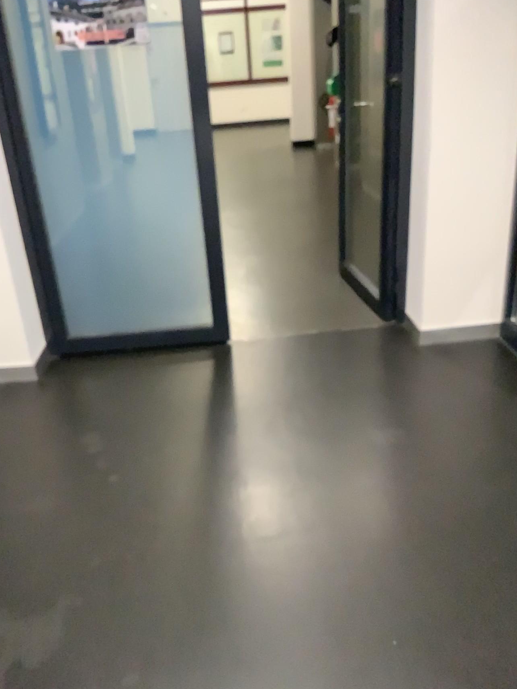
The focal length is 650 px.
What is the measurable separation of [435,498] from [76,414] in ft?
5.04

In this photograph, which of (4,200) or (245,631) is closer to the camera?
(245,631)

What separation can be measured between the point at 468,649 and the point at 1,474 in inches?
67.5

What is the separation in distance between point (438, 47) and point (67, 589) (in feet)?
8.25

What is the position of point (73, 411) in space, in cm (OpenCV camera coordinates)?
(-81, 29, 284)

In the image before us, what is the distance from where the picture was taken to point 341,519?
2074mm

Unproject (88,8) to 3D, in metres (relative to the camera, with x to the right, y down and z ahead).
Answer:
(-0.73, -1.45, 2.79)

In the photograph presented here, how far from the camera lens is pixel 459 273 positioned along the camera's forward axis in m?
3.11

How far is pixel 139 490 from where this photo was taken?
7.51 feet

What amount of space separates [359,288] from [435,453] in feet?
6.10

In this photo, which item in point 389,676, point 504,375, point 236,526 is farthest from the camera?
point 504,375

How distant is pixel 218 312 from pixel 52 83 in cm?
131

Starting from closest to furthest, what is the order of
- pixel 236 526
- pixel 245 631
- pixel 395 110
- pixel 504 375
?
1. pixel 245 631
2. pixel 236 526
3. pixel 504 375
4. pixel 395 110

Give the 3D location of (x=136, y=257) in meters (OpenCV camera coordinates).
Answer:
(-0.62, -0.44, 3.30)

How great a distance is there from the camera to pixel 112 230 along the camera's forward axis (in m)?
3.21

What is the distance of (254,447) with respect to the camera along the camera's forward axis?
8.15ft

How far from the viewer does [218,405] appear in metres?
2.81

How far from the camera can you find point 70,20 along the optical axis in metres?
2.80

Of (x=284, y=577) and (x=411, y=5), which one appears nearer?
(x=284, y=577)

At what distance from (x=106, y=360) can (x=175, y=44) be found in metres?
1.53

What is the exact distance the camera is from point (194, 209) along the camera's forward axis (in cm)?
319

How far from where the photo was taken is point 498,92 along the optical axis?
2.78 meters
